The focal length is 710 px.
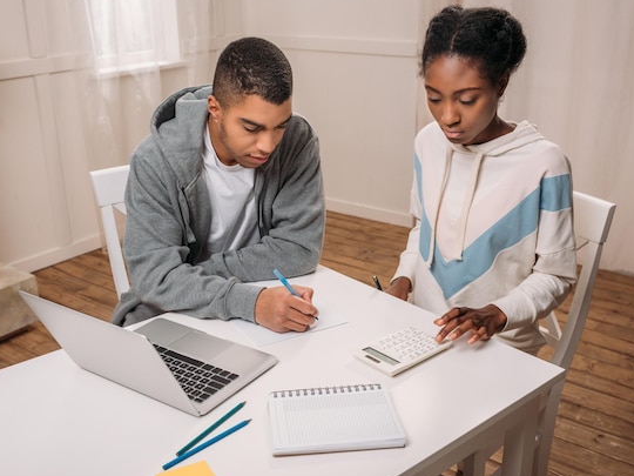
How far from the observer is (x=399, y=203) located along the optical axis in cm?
378

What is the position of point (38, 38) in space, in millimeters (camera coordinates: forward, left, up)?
(3007, 1188, 851)

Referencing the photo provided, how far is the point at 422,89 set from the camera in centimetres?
337

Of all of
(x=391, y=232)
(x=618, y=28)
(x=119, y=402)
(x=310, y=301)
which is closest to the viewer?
(x=119, y=402)

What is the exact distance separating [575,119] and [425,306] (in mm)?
1818

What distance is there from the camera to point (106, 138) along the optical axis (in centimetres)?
329

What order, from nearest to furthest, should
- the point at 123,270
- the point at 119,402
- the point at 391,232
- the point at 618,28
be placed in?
the point at 119,402, the point at 123,270, the point at 618,28, the point at 391,232

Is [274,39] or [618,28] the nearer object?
[618,28]

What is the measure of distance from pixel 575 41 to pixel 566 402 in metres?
1.58

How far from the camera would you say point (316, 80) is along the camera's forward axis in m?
3.94

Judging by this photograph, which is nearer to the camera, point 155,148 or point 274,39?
point 155,148

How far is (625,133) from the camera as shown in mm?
2997

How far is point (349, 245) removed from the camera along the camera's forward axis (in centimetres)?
353

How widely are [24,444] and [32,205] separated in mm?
2403

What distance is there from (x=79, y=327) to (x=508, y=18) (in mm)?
1001

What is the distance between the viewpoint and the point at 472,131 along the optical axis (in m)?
1.40

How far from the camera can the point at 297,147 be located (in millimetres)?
1565

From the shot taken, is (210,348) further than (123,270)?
No

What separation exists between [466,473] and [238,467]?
537 mm

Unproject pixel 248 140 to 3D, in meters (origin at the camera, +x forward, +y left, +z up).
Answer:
(1.38, 0.13, 0.19)

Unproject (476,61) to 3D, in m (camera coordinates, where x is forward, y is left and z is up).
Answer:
(1.35, -0.30, 0.33)

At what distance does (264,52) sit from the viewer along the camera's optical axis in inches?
54.5

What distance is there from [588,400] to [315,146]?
126 cm
